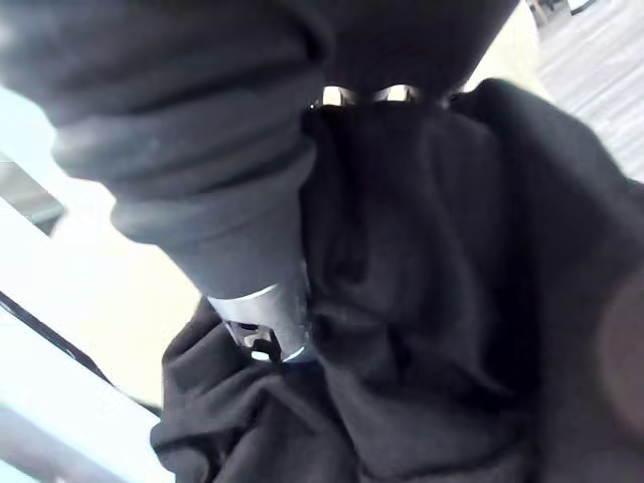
From the lens, the spot at [293, 296] is about 7.5 centimetres away.
Measured from the camera, the farther of the spot at [42, 90] and the spot at [608, 194] is the spot at [608, 194].
The depth of the spot at [243, 295] is 7.1 centimetres.
Going straight from the spot at [135, 48] to the spot at [608, 194] covers 9.0 centimetres.
The depth of the spot at [85, 411] is 33.2 centimetres.
The distance between the camera and the spot at [135, 48] comes out to 3.7 centimetres.
The segment joining the spot at [247, 273] and the spot at [243, 295] has a length of 0.7 centimetres.
